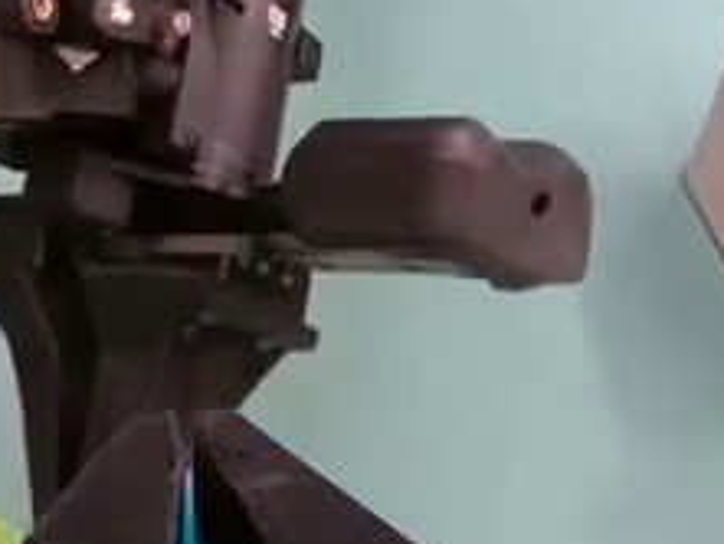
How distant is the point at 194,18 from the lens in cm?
23.1

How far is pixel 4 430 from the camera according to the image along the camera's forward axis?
37.0 centimetres

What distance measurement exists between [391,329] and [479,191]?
10.01 inches

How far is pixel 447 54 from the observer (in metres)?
0.610

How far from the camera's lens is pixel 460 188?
197mm

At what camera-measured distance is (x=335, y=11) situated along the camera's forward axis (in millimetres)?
620

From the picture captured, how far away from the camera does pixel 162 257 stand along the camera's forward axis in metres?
0.237

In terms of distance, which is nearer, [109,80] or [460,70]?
[109,80]

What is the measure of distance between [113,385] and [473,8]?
463 millimetres

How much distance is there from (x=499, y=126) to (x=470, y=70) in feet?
0.162

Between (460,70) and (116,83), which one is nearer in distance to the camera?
(116,83)

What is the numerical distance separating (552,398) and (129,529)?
37.9 centimetres

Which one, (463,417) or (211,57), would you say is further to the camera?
(463,417)

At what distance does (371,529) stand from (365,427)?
333mm

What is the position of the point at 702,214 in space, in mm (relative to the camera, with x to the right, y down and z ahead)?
(153, -26, 549)

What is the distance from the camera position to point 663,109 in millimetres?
610

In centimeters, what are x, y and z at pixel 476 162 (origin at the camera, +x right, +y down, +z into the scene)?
(1.9, -1.9, 19.9)

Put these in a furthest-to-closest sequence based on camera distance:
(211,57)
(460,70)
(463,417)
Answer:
(460,70)
(463,417)
(211,57)

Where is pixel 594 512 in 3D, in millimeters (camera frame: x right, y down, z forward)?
(79, 86, 409)

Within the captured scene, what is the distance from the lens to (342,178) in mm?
207

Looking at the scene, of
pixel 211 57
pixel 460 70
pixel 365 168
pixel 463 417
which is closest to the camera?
pixel 365 168

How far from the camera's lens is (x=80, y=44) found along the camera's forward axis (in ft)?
0.665

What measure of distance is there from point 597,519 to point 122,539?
0.353m
